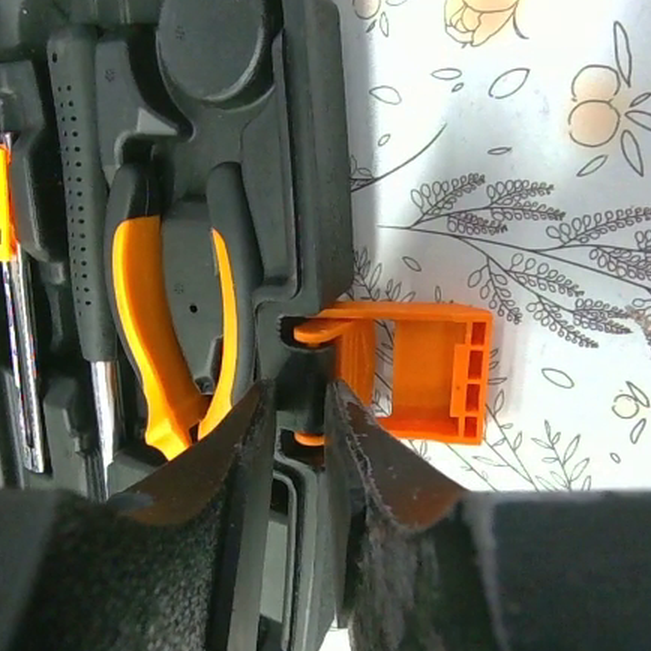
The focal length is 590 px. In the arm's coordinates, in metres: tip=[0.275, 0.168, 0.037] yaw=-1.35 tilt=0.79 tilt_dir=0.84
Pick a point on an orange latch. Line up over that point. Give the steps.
Orange latch: pixel (441, 339)
Spot straight below the gripper: (299, 390)
Error right in the picture ≈ 0.027 m
Error up in the picture ≈ 0.010 m
Picture right, in the arm's axes = (cos(yaw), sin(yaw)) = (cos(-1.35), sin(-1.35)) = (0.219, -0.976)
Picture up, in the arm's axes = (-sin(yaw), cos(yaw)) = (0.976, 0.219)
Move = error right · picture right + error up · picture up = 0.027 · (0.219, -0.976) + 0.010 · (0.976, 0.219) = (0.016, -0.024) m
Target = tip + move = (0.275, 0.168) + (0.016, -0.024) = (0.291, 0.144) m
Length of the move = √(0.016² + (-0.024)²) = 0.029 m
Lined up before the move (within 0.02 m)? 0.029 ≥ 0.02, so no
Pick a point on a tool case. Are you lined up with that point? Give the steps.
Tool case: pixel (185, 69)
Spot straight below the gripper: (299, 390)
Error right in the picture ≈ -0.042 m
Error up in the picture ≈ 0.081 m
Picture right, in the arm's axes = (cos(yaw), sin(yaw)) = (cos(-1.35), sin(-1.35)) = (0.219, -0.976)
Picture up, in the arm's axes = (-sin(yaw), cos(yaw)) = (0.976, 0.219)
Move = error right · picture right + error up · picture up = -0.042 · (0.219, -0.976) + 0.081 · (0.976, 0.219) = (0.070, 0.059) m
Target = tip + move = (0.275, 0.168) + (0.070, 0.059) = (0.345, 0.227) m
Length of the move = √(0.070² + 0.059²) = 0.092 m
Lined up (within 0.02 m)? 0.092 ≥ 0.02, so no
